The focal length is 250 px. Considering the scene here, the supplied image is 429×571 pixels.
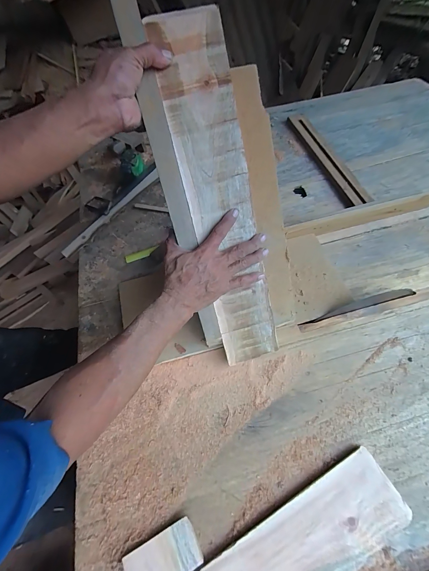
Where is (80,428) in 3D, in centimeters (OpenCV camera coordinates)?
(-14.0, 15.0, 26.3)

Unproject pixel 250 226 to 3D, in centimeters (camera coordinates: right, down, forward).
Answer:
(5.8, -9.5, 40.5)

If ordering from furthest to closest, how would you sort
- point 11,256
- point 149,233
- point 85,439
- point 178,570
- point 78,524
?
point 11,256 → point 149,233 → point 78,524 → point 178,570 → point 85,439

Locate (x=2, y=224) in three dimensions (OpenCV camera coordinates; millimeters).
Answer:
(-1405, -404, 1665)

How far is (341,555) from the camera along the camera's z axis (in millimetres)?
345

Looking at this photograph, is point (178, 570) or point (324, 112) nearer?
point (178, 570)

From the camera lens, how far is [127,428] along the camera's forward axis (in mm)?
444

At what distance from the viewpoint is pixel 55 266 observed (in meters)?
1.219

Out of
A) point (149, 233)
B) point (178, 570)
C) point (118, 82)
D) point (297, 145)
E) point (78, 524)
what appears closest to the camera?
point (118, 82)

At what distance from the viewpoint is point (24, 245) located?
128.1cm

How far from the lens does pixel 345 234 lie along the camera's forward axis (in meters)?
0.621

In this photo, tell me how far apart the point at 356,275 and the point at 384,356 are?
180 millimetres

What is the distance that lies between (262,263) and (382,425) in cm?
34.6

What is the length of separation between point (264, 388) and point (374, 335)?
248 millimetres

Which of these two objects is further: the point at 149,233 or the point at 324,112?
the point at 324,112

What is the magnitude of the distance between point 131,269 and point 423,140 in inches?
37.10

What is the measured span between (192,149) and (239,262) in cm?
17.9

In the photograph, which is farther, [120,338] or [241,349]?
[241,349]

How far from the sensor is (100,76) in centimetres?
29.2

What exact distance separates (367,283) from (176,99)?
511 millimetres

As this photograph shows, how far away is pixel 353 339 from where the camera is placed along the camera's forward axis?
1.652 ft

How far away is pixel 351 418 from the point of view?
43.7 cm

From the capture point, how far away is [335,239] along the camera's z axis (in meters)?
0.617
